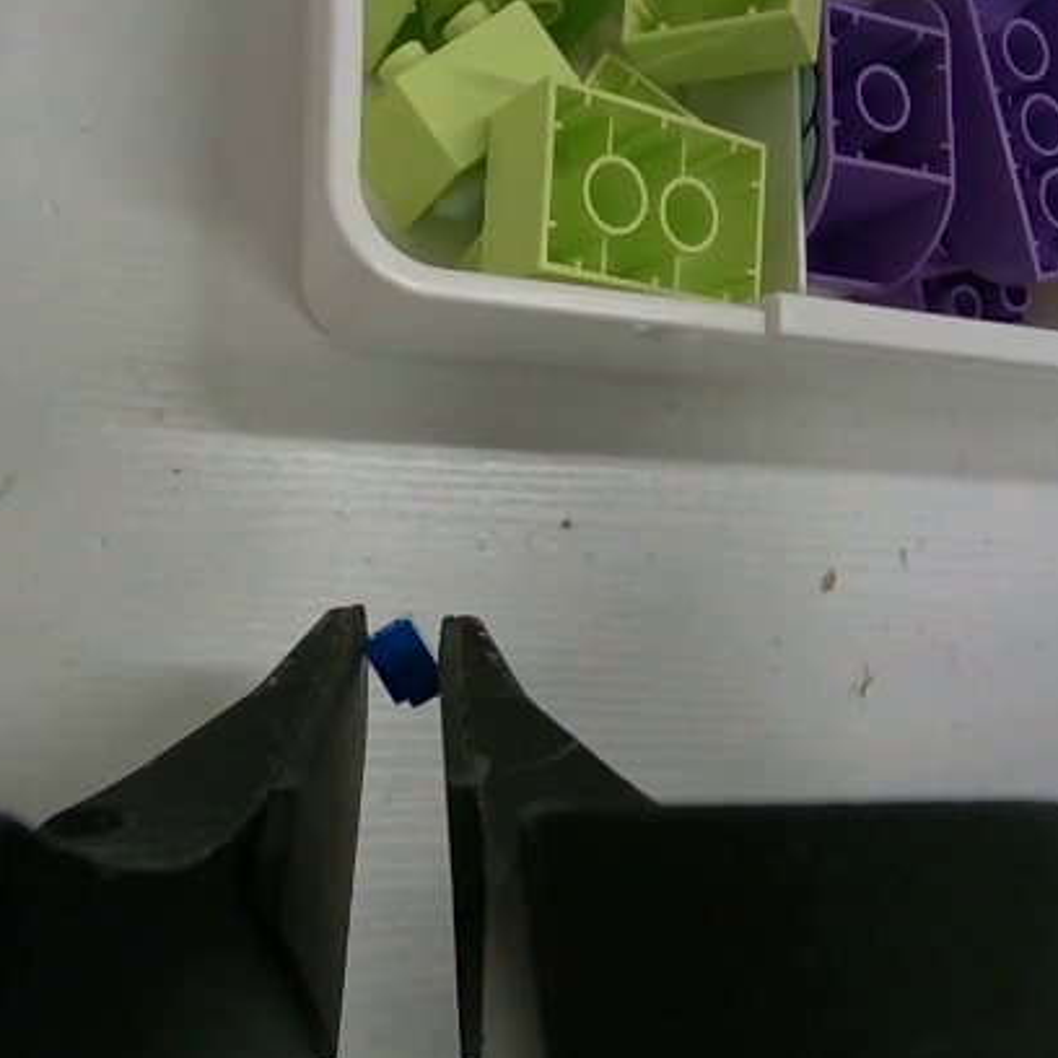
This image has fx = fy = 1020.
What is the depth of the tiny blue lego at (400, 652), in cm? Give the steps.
Real size ≈ 1.3 cm
Edge pixels: (383, 625), (429, 700)
Apparent size = √((429 - 383)² + (700 - 625)²) = 88 px
Depth = focal length × real size / apparent size = 1020 × 1.3 / 88 = 15.1 cm
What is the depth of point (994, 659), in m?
0.258
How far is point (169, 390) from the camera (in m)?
0.187
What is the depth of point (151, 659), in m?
0.183
